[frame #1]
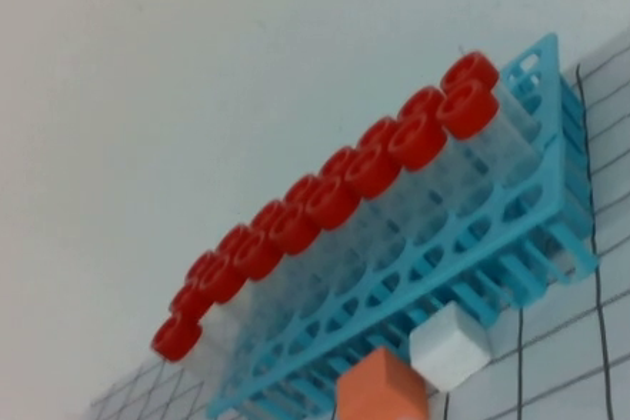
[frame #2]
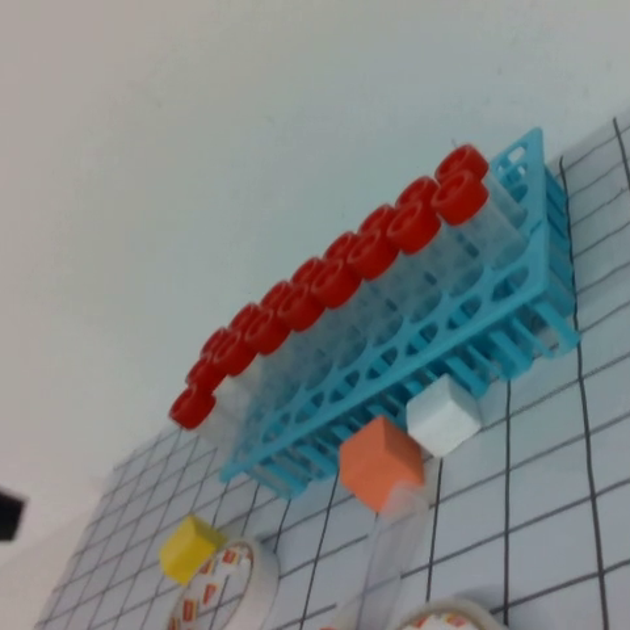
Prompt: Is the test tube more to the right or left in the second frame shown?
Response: right

